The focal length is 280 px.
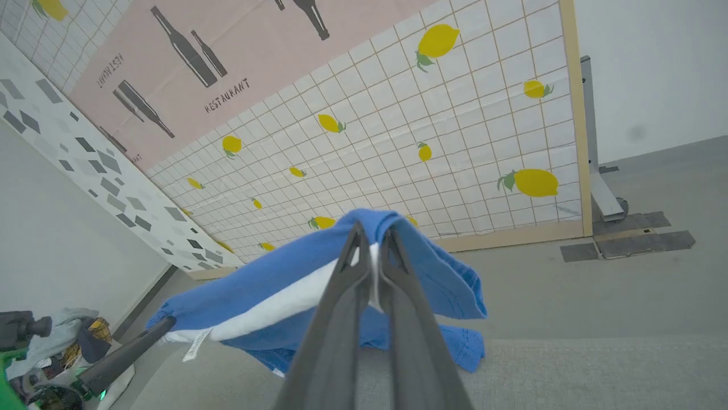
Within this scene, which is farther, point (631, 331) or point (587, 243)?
point (587, 243)

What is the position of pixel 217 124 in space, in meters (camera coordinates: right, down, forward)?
(-0.391, -0.213, 0.750)

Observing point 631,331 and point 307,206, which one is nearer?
point 631,331

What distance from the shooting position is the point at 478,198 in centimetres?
68.1

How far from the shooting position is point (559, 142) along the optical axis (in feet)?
1.770

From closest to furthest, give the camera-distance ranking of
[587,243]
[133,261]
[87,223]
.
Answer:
[587,243], [87,223], [133,261]

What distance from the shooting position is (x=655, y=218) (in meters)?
0.606

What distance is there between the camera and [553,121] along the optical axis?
1.704 ft

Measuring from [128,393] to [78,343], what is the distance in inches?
11.62

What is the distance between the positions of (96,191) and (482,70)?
153.1 centimetres

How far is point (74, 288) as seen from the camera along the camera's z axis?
4.672 ft

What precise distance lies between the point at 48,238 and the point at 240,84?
155.3cm

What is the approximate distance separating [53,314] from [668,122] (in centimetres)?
214.4

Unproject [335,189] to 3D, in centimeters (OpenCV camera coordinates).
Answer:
(-7.7, -4.1, 79.3)

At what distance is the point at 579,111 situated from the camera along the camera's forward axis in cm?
49.7

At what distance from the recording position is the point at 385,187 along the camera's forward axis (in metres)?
0.741

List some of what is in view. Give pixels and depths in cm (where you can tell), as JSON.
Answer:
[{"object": "lemon-patterned tile wall", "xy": [455, 114], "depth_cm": 56.4}, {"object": "garment", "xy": [256, 285]}]

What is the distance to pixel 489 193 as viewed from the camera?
66.3 centimetres
